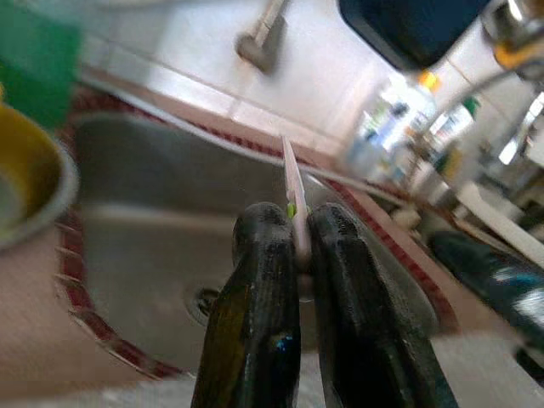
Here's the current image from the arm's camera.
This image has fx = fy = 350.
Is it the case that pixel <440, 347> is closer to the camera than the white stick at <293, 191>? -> no
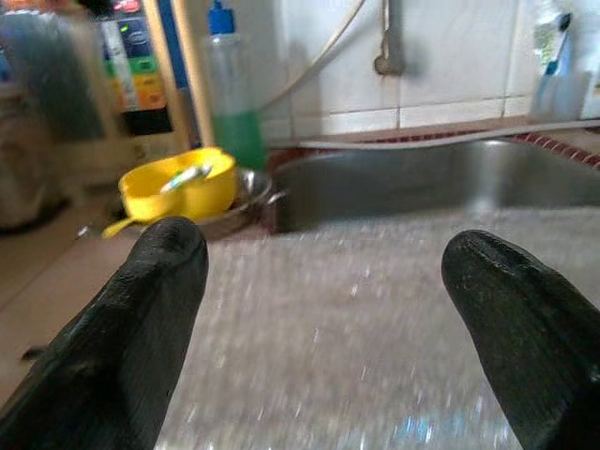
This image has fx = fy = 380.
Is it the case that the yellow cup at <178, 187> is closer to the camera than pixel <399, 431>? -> no
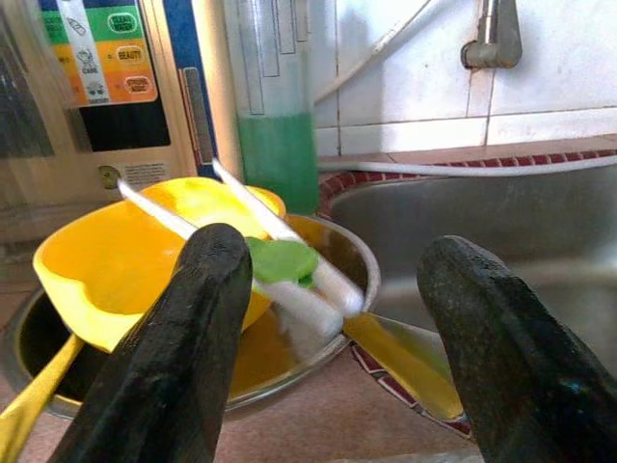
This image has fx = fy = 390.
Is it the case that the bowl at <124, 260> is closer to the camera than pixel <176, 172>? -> yes
